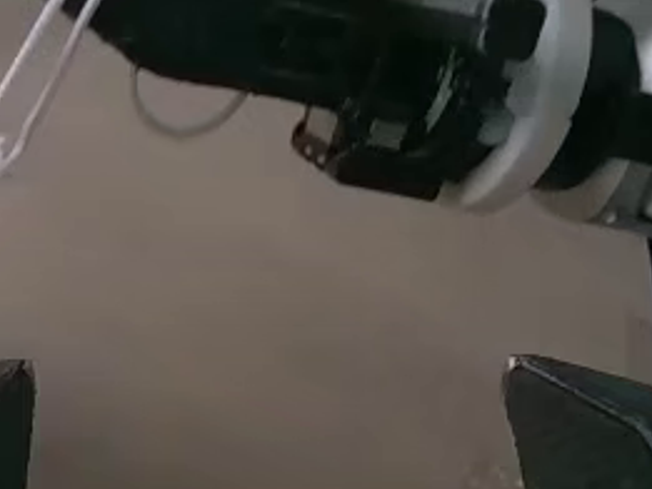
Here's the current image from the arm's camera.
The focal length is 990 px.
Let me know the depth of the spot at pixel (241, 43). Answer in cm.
around 21.3 centimetres
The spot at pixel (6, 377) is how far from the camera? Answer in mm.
around 88 millimetres
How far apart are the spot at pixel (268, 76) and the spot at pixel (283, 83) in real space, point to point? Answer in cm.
around 0.4 centimetres
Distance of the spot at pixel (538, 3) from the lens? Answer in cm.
around 21.7 centimetres
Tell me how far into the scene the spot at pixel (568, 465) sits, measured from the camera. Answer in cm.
around 9.2 centimetres
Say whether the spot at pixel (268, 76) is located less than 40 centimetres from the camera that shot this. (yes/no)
yes
